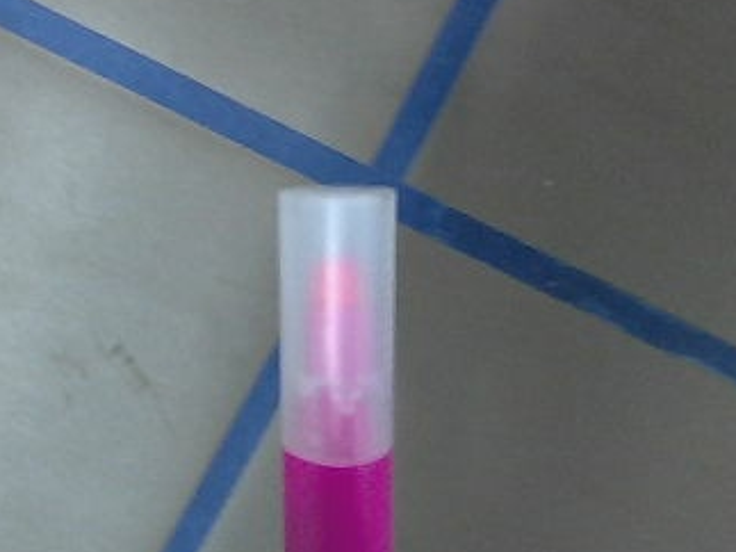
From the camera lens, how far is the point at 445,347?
0.299 meters

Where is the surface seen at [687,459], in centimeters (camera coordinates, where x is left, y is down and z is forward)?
(-9.0, 5.2, 31.1)

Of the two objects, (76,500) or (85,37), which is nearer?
(85,37)

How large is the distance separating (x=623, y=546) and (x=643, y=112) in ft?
0.411

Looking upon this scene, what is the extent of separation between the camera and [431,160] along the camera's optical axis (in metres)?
0.286

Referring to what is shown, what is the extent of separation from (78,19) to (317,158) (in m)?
0.073

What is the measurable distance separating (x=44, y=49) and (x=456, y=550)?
0.605 ft

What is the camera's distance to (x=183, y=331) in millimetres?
294

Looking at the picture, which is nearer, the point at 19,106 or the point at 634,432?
the point at 19,106

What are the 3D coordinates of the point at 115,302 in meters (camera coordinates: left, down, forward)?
(0.071, 0.007, 0.291)

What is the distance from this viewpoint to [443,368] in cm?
30.1

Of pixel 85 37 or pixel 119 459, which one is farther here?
pixel 119 459

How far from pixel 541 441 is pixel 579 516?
2.6cm

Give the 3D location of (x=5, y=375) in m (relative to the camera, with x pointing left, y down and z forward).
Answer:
(0.104, 0.029, 0.294)

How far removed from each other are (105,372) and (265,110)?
8.7 centimetres

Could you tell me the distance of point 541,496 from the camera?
1.023 feet

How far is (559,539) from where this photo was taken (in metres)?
0.315

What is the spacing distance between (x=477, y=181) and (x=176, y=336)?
93 mm

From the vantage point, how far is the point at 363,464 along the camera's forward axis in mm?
148

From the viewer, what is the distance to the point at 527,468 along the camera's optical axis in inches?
12.18

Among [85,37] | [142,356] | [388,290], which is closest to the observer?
[388,290]

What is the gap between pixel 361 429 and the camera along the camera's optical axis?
0.148 meters

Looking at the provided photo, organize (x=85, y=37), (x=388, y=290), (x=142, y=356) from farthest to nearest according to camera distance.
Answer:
(x=142, y=356)
(x=85, y=37)
(x=388, y=290)
